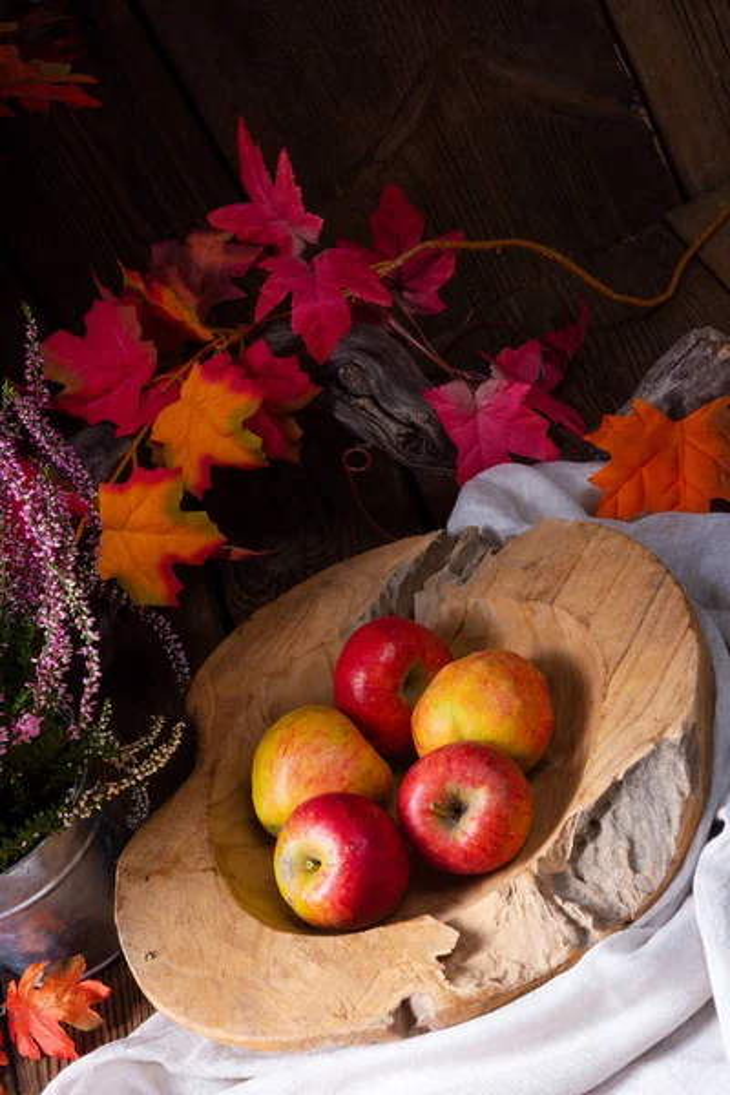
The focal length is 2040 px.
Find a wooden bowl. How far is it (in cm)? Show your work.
Position in the image: (440, 922)
Edge pixels: (150, 999), (692, 615)
Apparent size = √((692 − 150)² + (999 − 615)²) = 664 px
Physical size ≈ 34.3 cm
Distance from the camera = focal length × physical size / apparent size = 2040 × 34.3 / 664 = 105.4 cm
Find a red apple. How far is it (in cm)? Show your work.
Position in the image: (387, 679)
Edge pixels: (371, 741), (404, 619)
Apparent size = √((404 − 371)² + (741 − 619)²) = 126 px
Physical size ≈ 7.0 cm
Distance from the camera = focal length × physical size / apparent size = 2040 × 7.0 / 126 = 113.3 cm
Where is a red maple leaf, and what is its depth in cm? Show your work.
Position in the image: (269, 205)
Edge pixels: (239, 119), (292, 254)
Apparent size = √((292 − 239)² + (254 − 119)²) = 145 px
Physical size ≈ 9.0 cm
Distance from the camera = focal length × physical size / apparent size = 2040 × 9.0 / 145 = 126.6 cm
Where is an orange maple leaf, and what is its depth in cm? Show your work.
Position in the image: (150, 535)
Edge pixels: (145, 469), (157, 603)
Apparent size = √((157 − 145)² + (603 − 469)²) = 135 px
Physical size ≈ 7.8 cm
Distance from the camera = focal length × physical size / apparent size = 2040 × 7.8 / 135 = 117.9 cm
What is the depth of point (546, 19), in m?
1.511
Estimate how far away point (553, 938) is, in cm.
99.1
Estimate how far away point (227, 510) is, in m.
1.426
